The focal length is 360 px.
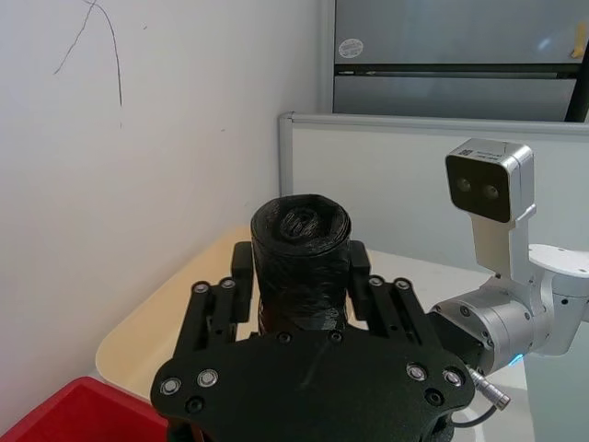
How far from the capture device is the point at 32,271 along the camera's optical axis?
1.232 ft

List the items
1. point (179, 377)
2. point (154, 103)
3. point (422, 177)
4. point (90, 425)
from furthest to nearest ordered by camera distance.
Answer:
point (422, 177) > point (154, 103) > point (90, 425) > point (179, 377)

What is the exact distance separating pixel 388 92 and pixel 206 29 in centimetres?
54.1

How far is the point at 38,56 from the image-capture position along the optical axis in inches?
13.66

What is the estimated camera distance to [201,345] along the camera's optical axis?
12.8cm

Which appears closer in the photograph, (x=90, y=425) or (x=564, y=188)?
(x=90, y=425)

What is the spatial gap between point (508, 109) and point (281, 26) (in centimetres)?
56.2

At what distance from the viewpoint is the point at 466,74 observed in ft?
2.806

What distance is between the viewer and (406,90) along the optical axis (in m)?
0.921

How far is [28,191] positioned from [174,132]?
220 mm

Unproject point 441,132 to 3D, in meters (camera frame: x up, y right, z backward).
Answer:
(0.179, 0.281, -0.694)

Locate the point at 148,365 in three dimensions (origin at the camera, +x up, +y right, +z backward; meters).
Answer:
(-0.173, -0.182, -0.447)

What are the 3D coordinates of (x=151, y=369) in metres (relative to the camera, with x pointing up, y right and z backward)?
(-0.178, -0.177, -0.445)

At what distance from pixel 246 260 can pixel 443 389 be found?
0.095 metres

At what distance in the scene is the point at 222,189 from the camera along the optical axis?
0.668 metres

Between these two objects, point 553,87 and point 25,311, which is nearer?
point 25,311

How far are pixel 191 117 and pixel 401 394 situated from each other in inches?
21.41

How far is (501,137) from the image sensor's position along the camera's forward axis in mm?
658

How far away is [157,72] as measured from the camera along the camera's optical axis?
1.590 ft

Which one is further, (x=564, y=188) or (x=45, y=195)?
(x=564, y=188)

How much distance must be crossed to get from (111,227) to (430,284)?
1.642ft

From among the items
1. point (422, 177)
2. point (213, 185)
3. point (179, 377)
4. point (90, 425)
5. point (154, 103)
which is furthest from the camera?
point (422, 177)

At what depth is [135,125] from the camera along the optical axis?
0.466 metres
